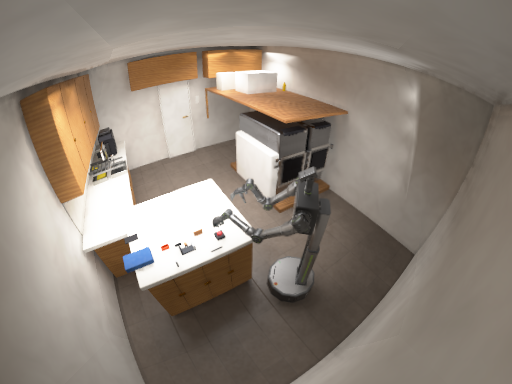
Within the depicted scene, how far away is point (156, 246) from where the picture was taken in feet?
6.278

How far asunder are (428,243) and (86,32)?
3.376 meters

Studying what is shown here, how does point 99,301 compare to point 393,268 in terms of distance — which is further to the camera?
point 393,268

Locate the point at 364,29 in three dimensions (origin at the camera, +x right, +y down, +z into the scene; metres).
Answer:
(0.407, -0.609, 0.553)

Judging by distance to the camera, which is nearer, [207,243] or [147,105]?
[207,243]

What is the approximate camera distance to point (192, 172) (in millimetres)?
4651

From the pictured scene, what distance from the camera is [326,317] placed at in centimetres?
219.4

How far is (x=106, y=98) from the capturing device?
3.507 metres

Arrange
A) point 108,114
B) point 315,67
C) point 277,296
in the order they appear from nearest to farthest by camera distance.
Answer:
point 277,296 → point 315,67 → point 108,114

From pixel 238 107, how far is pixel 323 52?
302.1cm

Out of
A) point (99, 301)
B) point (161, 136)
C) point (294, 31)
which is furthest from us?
point (161, 136)

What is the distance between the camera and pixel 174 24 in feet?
2.112

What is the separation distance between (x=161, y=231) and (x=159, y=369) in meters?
1.626

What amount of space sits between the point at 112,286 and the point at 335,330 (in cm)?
296.7

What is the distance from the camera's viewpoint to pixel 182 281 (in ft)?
6.163

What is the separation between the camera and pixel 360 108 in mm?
3008

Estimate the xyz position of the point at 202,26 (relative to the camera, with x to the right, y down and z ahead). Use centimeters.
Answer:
(-26.8, -82.8, 80.8)

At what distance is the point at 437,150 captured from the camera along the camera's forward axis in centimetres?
212.2

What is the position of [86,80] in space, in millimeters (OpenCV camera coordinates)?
(-2998, -1972, 2516)

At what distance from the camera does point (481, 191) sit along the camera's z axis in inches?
28.20

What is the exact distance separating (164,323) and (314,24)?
3.015 m

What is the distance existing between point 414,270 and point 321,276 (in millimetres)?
1331

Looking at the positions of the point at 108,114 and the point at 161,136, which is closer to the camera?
the point at 108,114
